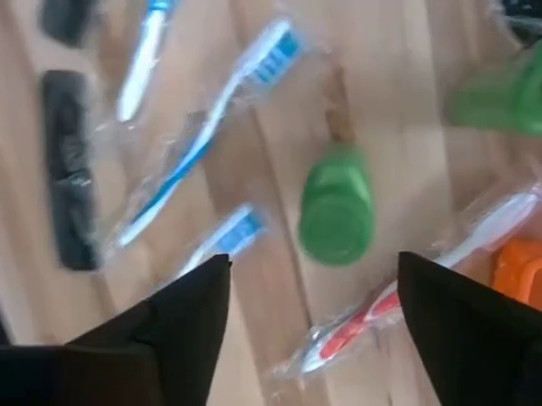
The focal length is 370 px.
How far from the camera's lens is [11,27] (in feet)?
0.714

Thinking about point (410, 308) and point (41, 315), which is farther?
point (41, 315)

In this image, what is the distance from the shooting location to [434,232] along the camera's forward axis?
194mm

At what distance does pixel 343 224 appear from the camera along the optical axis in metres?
0.105

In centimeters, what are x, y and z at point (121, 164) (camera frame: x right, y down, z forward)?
(-8.9, -2.3, 22.2)

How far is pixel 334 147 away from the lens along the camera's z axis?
7.67 inches

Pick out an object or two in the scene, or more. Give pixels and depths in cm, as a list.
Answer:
- upright green bottle [335,210]: 10.5 cm

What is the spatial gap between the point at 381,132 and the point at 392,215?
45mm

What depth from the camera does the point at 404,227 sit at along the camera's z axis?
0.196m

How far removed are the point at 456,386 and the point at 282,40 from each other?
161 mm

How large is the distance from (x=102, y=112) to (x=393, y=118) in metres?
0.165

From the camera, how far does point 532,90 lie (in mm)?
103

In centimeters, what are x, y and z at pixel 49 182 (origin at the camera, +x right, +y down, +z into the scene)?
(-13.9, -1.3, 23.4)

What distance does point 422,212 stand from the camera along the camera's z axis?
0.193 metres

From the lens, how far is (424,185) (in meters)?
0.190

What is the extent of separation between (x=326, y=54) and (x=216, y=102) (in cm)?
6.2

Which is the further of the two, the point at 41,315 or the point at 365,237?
the point at 41,315

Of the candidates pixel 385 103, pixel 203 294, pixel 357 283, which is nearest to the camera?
pixel 203 294
